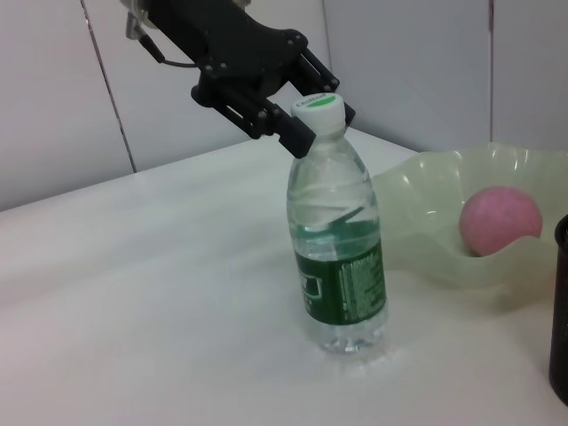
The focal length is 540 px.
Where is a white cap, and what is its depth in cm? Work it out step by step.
Position in the image: (320, 111)
Edge pixels: (292, 115), (344, 112)
Size in the image = √((344 − 292)² + (115 − 112)²) = 52 px
True size ≈ 3.3 cm
Depth = focal length × true size ÷ size in the image = 540 × 3.3 ÷ 52 = 34.3 cm
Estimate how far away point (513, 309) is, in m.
0.413
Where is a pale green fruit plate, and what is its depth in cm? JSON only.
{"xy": [422, 194], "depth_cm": 55.0}
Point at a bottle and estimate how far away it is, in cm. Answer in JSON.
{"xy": [332, 200], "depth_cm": 34.1}
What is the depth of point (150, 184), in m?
0.787
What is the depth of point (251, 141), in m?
0.900
